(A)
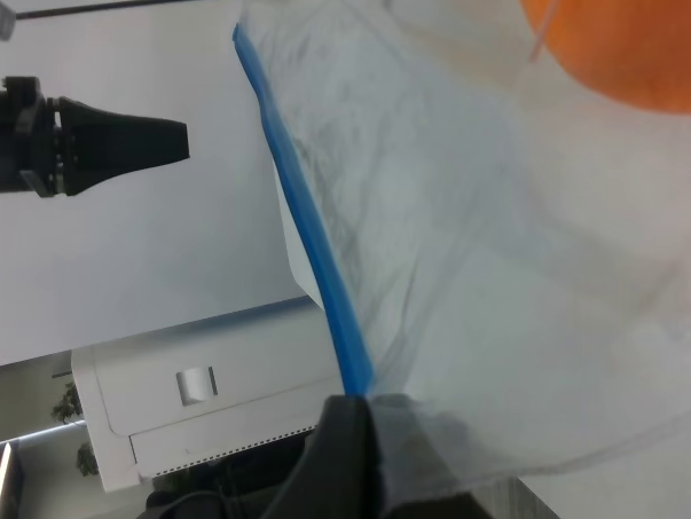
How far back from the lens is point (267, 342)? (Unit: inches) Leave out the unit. 54.4
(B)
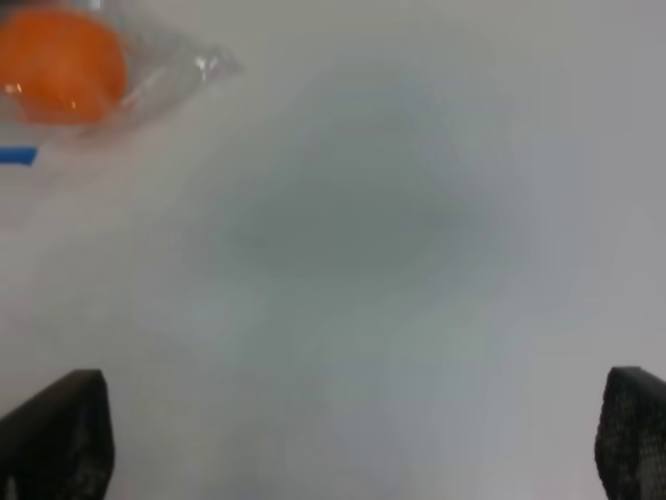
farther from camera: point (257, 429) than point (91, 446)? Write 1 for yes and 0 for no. 1
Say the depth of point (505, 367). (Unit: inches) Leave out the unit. 14.8
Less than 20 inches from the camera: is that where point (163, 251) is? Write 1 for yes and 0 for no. 1
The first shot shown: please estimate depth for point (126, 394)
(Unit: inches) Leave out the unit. 52.5
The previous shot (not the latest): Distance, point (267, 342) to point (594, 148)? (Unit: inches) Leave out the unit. 44.9
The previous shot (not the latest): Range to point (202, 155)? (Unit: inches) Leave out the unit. 32.2
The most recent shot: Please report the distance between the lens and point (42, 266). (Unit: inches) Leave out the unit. 15.6
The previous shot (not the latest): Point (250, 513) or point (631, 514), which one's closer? point (631, 514)
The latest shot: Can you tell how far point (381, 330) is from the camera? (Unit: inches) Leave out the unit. 15.1
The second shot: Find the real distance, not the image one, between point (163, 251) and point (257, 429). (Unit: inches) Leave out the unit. 5.1
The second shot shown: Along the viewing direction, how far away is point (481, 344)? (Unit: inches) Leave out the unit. 15.1
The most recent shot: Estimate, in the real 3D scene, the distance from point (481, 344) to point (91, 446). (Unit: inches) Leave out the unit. 11.6
